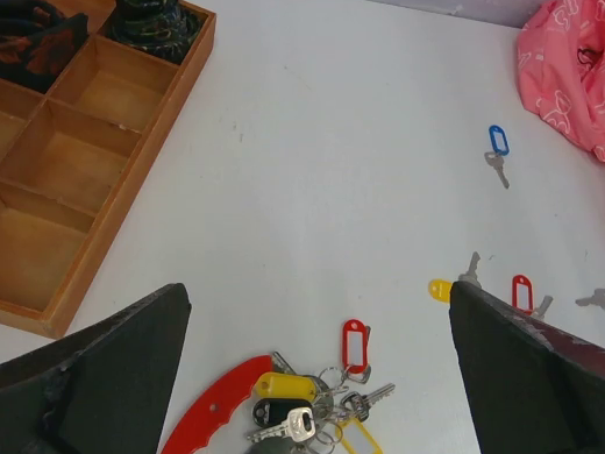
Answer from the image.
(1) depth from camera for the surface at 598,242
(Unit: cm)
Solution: The surface at 598,242 sits about 53.8 cm away.
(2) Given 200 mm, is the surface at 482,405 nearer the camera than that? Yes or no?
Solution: yes
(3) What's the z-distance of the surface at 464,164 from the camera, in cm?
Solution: It's roughly 53.9 cm from the lens.
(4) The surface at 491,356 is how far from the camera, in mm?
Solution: Roughly 109 mm from the viewpoint.
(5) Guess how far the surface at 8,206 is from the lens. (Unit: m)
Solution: The surface at 8,206 sits about 0.369 m away.
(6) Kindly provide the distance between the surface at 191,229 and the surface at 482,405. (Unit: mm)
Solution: Around 335 mm.
